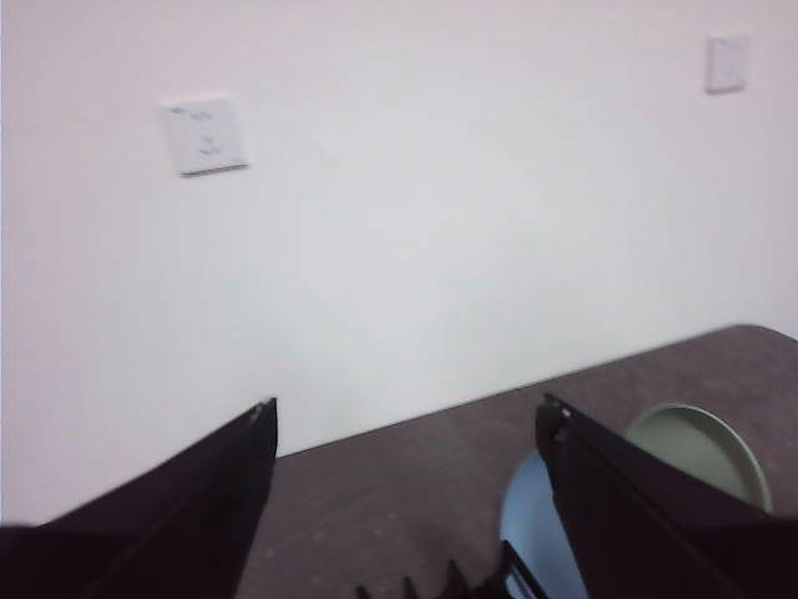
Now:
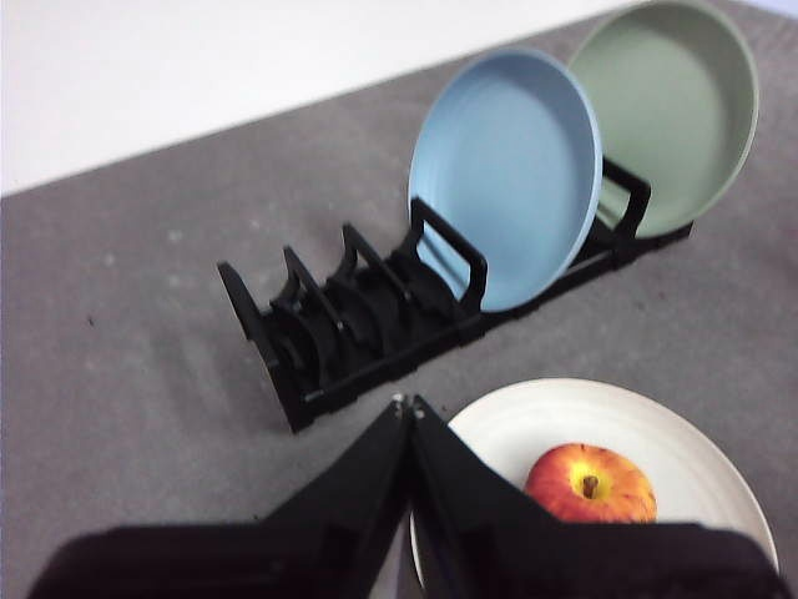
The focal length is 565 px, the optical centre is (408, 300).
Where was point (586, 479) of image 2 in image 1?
out of view
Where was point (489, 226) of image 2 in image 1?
[563, 574]
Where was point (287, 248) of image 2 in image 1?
[406, 578]
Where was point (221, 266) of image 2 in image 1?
[358, 588]
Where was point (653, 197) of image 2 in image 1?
hidden
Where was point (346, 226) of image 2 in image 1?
[450, 561]
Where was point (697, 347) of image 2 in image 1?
out of view
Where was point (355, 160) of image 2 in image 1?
[460, 476]
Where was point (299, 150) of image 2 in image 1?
[416, 461]
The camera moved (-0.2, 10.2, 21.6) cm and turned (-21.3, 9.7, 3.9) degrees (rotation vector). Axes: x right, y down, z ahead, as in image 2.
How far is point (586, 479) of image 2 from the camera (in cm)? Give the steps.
Match in image 1: out of view, so can't triangulate
Depth by eye ≈ 30.8 cm
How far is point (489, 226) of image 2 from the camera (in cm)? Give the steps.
Match in image 1: (563, 574)
Lens distortion: small
Corrected for the turn = (563, 574) rotated by (21.3, -9.7, -3.9) degrees = (463, 334)
Parallax in y = 334 − 226 = 108 px
Pixels from centre = 334 − 300 = 34 px
Depth = (focal length × move down − pixels from centre × move ahead) ÷ parallax = (565 × 10.2 − 34 × 21.6) ÷ 108 = (5763 − 734.4) ÷ 108 = 5028.6 ÷ 108 = 46.6 cm
